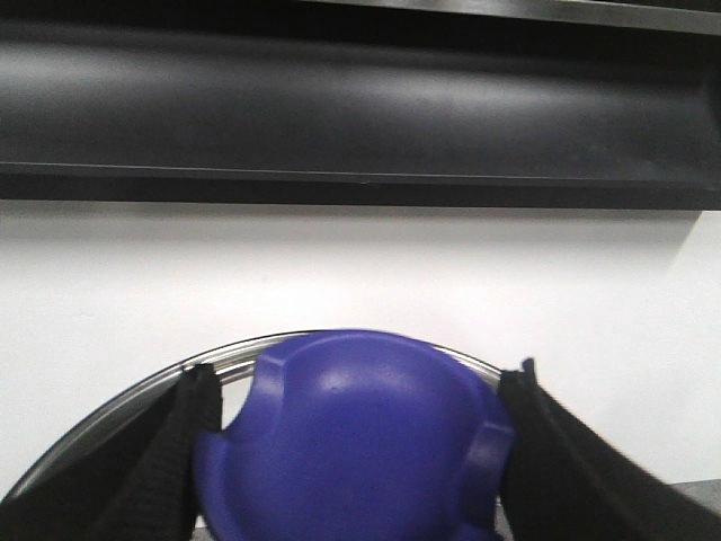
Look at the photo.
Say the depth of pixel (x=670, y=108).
417 mm, roughly.
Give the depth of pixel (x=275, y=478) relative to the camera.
Pixel (x=275, y=478) sits about 95 mm away.
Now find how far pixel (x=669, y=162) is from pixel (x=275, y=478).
Estimated: 409 mm.
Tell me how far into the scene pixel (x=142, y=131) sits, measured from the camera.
About 332 mm from the camera.
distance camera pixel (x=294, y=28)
355 mm from the camera.
